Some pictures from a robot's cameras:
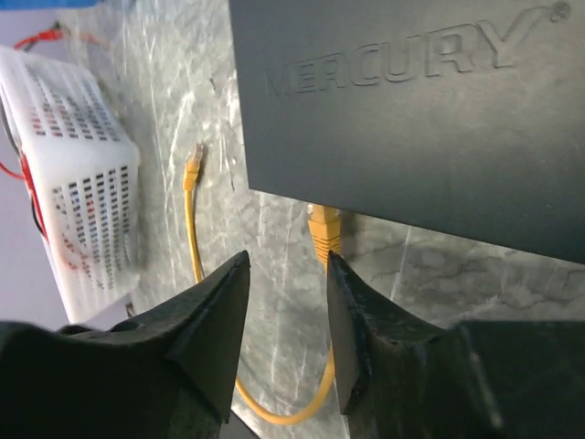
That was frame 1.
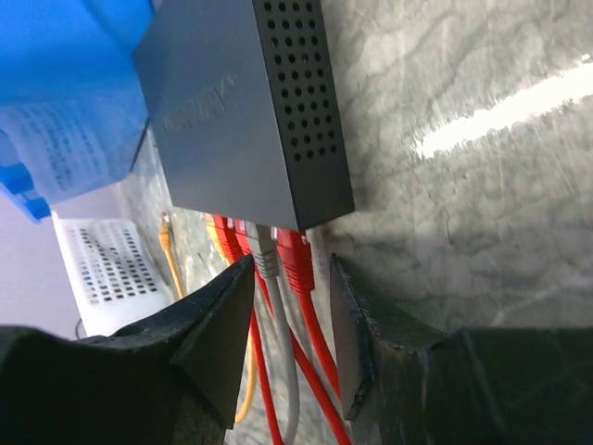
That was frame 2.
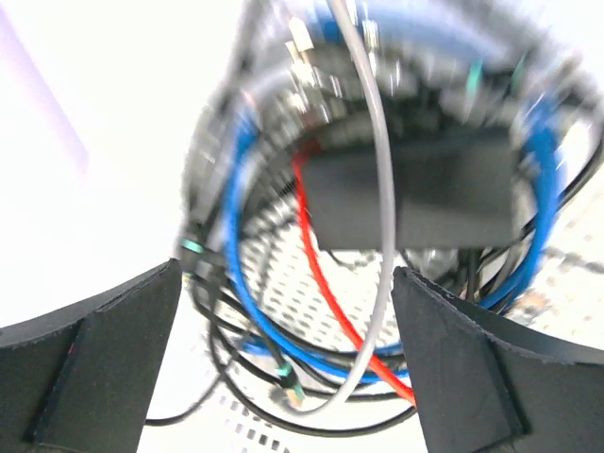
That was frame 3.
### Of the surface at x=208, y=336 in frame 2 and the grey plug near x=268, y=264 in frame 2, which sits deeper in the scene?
the grey plug near x=268, y=264 in frame 2

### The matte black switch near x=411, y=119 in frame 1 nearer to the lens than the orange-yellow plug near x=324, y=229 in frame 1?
yes

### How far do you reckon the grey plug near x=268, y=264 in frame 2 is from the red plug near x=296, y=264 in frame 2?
1.2 inches

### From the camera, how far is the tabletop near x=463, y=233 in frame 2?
3.9 inches

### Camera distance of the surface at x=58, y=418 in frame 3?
3.0 inches

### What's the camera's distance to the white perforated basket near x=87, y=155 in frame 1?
13.9 inches

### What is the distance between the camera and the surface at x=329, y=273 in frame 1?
5.2 inches

